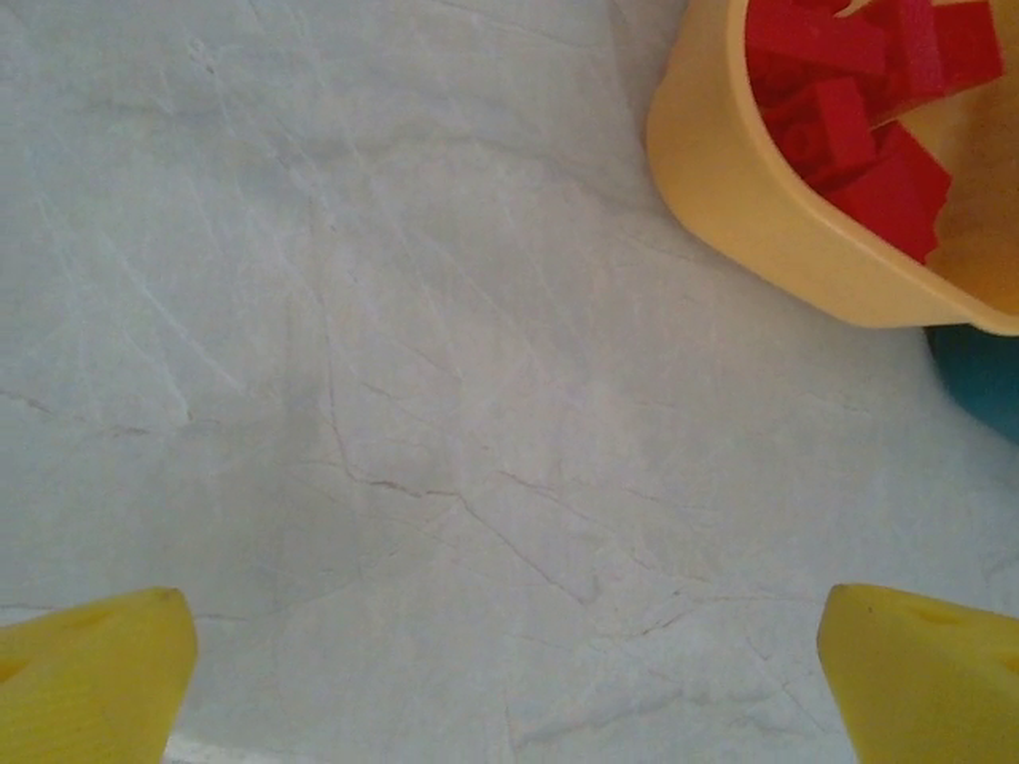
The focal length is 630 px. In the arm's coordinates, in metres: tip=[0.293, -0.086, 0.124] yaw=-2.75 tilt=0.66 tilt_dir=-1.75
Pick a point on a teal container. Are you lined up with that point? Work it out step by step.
Teal container: at (978, 365)
Where the gripper would land if it went straight down: (370, 529)
Offset right in the picture ~ 0.240 m
Offset up in the picture ~ 0.055 m
Picture right, in the arm's axes = (cos(yaw), sin(yaw)) = (cos(-2.75), sin(-2.75)) = (-0.924, -0.382)
Picture up, in the arm's axes = (-sin(yaw), cos(yaw)) = (0.382, -0.924)
Move = offset right * picture right + offset up * picture up = 0.240 * (-0.924, -0.382) + 0.055 * (0.382, -0.924) = (-0.201, -0.143) m
Target = tip + move = (0.293, -0.086) + (-0.201, -0.143) = (0.092, -0.229) m
Length of the move = sqrt((-0.201)**2 + (-0.143)**2) = 0.247 m
Lined up (within 0.02 m)? 0.247 >= 0.02, so no
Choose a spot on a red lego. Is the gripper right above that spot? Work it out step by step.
Red lego: at (981, 46)
Where the gripper would land if it went straight down: (370, 529)
Offset right in the picture ~ 0.240 m
Offset up in the picture ~ 0.185 m
Picture right, in the arm's axes = (cos(yaw), sin(yaw)) = (cos(-2.75), sin(-2.75)) = (-0.924, -0.382)
Picture up, in the arm's axes = (-sin(yaw), cos(yaw)) = (0.382, -0.924)
Move = offset right * picture right + offset up * picture up = 0.240 * (-0.924, -0.382) + 0.185 * (0.382, -0.924) = (-0.151, -0.263) m
Target = tip + move = (0.293, -0.086) + (-0.151, -0.263) = (0.142, -0.349) m
Length of the move = sqrt((-0.151)**2 + (-0.263)**2) = 0.303 m
Lined up (within 0.02 m)? 0.303 >= 0.02, so no
